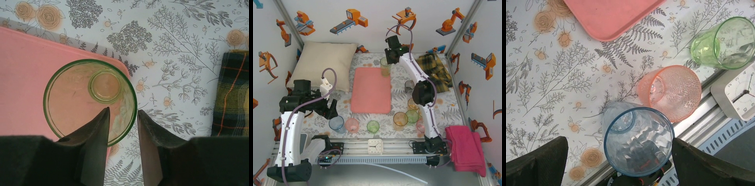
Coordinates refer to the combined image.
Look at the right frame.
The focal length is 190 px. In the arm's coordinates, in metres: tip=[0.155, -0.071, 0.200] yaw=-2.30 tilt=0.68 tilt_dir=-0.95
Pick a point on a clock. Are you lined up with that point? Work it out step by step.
Clock: at (745, 90)
Where the gripper would land, going straight down: (610, 124)
Gap right in the picture ≈ 0.265 m
Gap up in the picture ≈ 0.025 m
Picture right, in the arm's axes = (cos(yaw), sin(yaw)) = (cos(-2.30), sin(-2.30)) = (-0.666, -0.746)
Picture up, in the arm's axes = (-sin(yaw), cos(yaw)) = (0.746, -0.666)
Move = gap right × picture right + gap up × picture up = 0.265 × (-0.666, -0.746) + 0.025 × (0.746, -0.666) = (-0.158, -0.214) m
New position = tip + move = (0.155, -0.071) + (-0.158, -0.214) = (-0.003, -0.285) m
Distance to move = √((-0.158)² + (-0.214)²) = 0.266 m
Lined up (within 0.02 m)? 0.266 ≥ 0.02, so no
